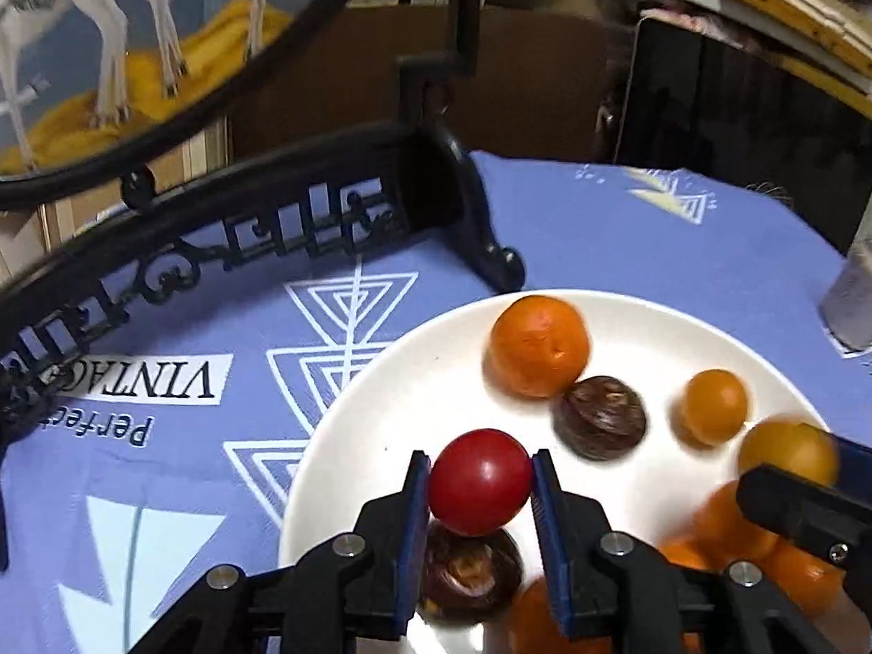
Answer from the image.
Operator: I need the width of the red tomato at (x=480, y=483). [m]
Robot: 0.031 m.
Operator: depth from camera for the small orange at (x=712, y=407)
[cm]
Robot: 17.7 cm.
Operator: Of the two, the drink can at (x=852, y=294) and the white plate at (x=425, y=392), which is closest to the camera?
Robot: The white plate.
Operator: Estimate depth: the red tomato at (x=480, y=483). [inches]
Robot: 4.2 in.
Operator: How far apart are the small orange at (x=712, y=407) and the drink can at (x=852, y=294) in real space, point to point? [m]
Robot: 0.226 m.
